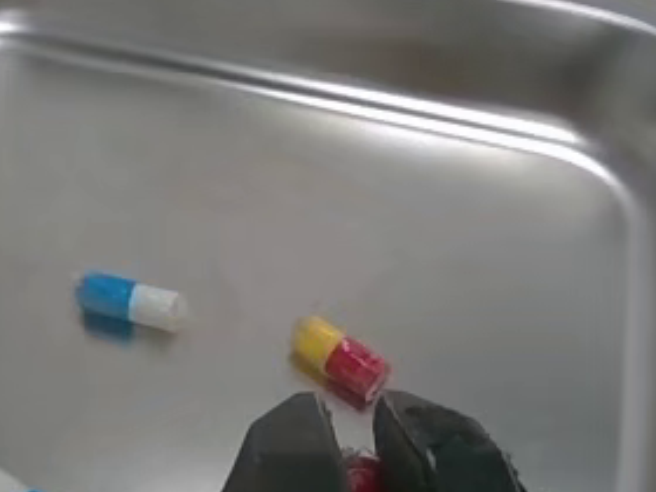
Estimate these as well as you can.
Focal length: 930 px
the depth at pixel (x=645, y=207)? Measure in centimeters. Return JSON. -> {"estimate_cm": 19.4}
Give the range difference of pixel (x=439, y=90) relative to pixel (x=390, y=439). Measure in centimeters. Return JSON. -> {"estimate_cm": 12.3}
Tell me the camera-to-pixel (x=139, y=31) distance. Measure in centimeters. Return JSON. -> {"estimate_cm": 21.6}
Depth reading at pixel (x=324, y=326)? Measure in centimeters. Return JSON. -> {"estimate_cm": 16.7}
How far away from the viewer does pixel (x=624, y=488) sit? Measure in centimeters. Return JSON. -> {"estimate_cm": 15.7}
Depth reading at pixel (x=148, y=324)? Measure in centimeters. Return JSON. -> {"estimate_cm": 17.0}
